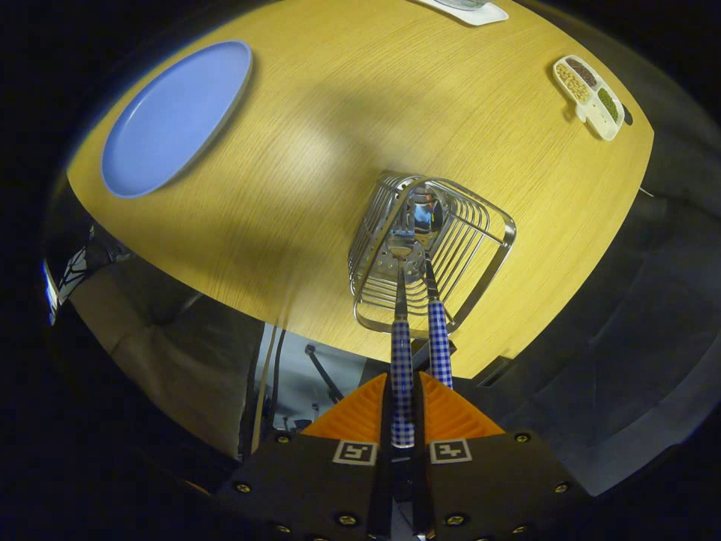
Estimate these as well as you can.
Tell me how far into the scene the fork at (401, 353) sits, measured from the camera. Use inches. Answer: about 5.0 inches
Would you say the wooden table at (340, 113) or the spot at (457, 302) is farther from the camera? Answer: the spot at (457, 302)
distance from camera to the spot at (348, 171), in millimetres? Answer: about 204 millimetres
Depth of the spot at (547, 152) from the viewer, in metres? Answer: about 0.182 metres
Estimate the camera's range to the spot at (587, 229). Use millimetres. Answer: about 229 millimetres
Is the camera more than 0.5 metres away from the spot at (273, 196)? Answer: no
